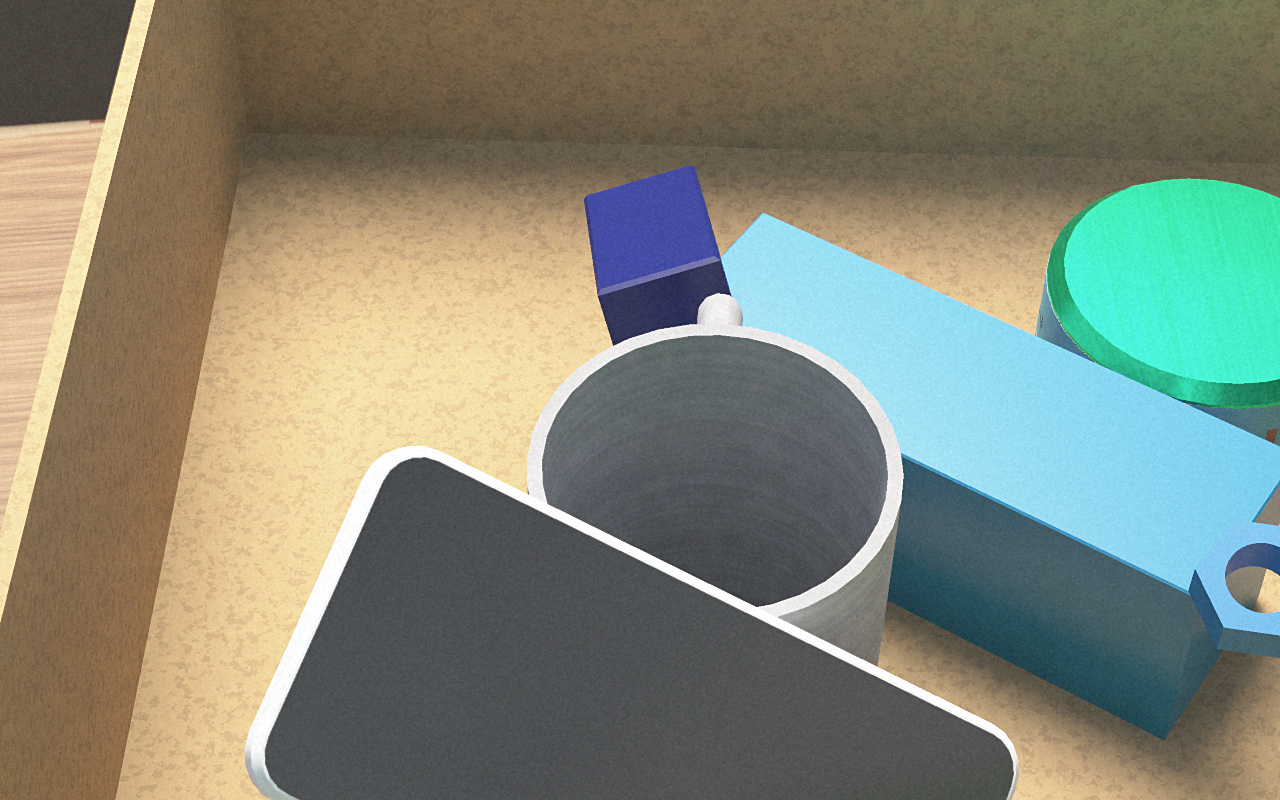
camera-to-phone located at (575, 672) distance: 19 inches
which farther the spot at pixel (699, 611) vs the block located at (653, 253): the block located at (653, 253)
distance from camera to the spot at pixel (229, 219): 29 inches
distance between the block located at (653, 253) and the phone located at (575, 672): 6 inches
